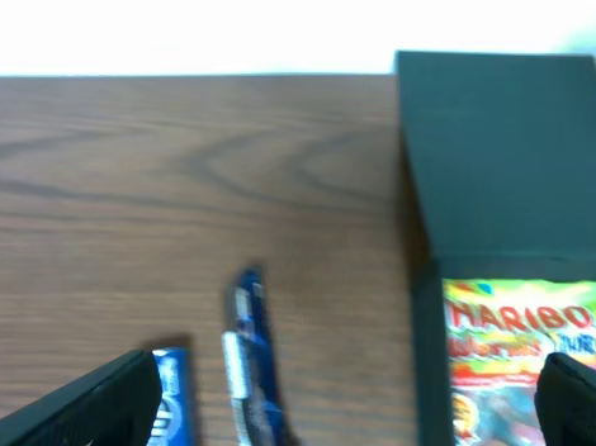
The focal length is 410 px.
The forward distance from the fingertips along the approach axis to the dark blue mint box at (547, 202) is 0.19 metres.
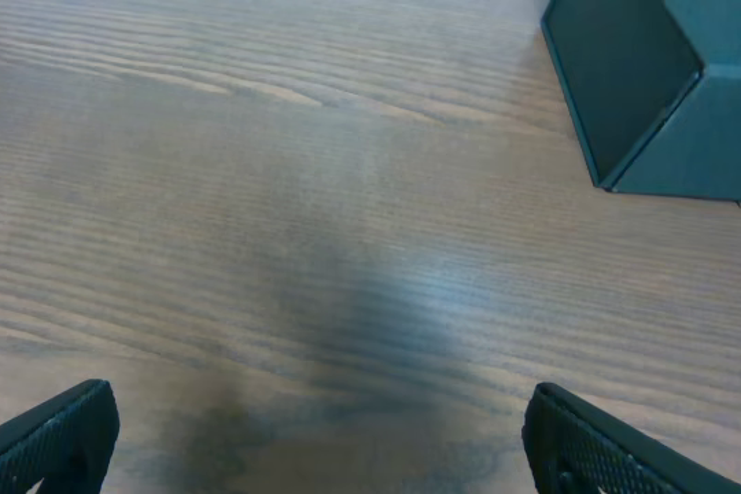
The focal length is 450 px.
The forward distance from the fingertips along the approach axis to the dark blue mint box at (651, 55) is 0.18 metres.
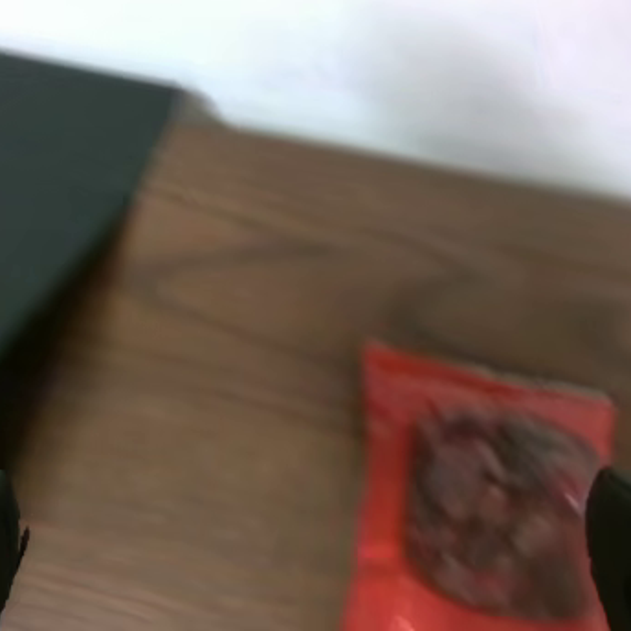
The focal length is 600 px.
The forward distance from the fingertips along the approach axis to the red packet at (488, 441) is 0.12 metres.
